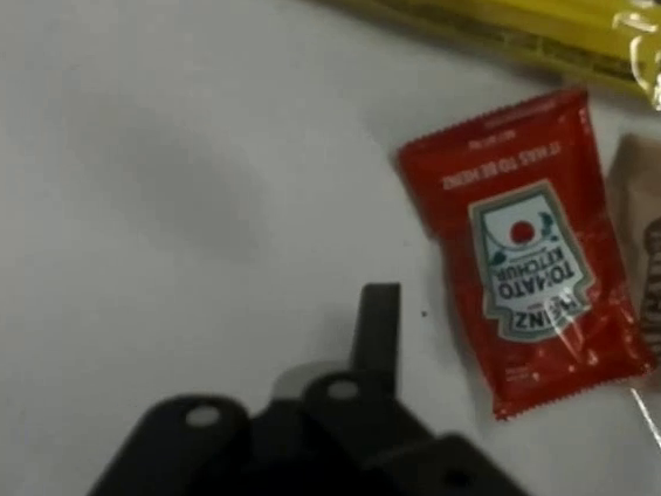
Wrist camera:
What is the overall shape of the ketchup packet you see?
Roughly rectangular
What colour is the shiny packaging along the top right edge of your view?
Yellow
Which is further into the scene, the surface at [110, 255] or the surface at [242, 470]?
The surface at [110, 255].
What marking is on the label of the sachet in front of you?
The label has the words "Heinz Tomato Ketchup" and a small picture of a tomato, and appears upside down.
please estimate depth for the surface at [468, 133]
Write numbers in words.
One hundred sixty-five millimetres.
